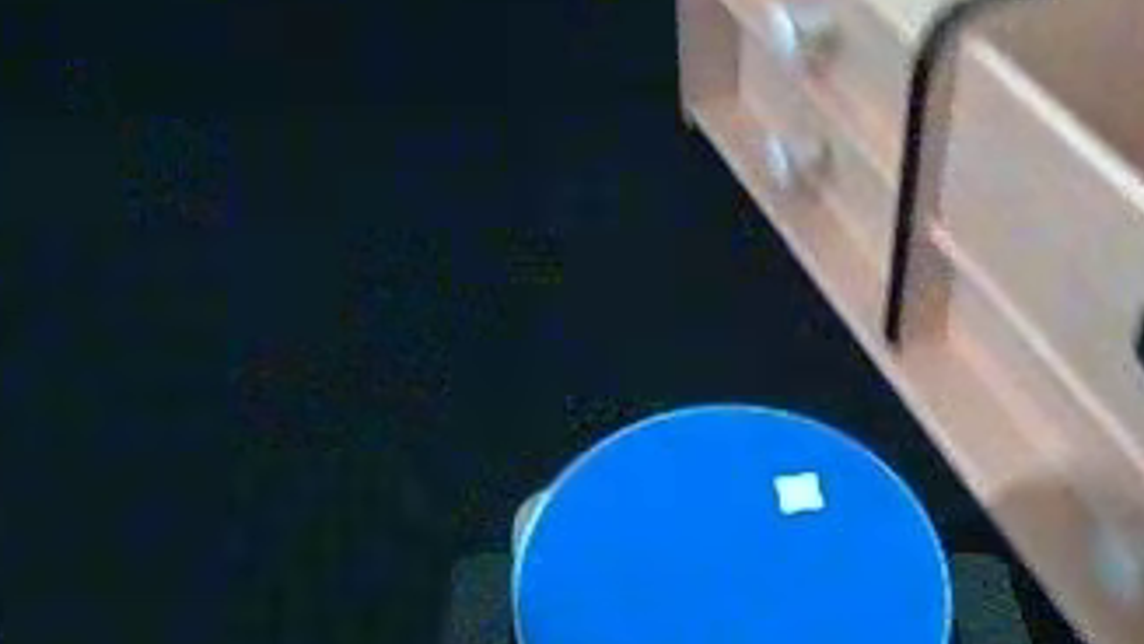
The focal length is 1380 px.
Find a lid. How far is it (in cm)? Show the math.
Pixel: (732, 607)
Edge pixels: (516, 603), (949, 603)
Size in pixels = 949 - 516 = 433 px
Real size: about 4.5 cm
Distance = focal length * real size / size in pixels = 1380 * 4.5 / 433 = 14.3 cm
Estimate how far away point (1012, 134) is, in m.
0.257
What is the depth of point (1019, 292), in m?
0.270
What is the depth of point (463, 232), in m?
0.366
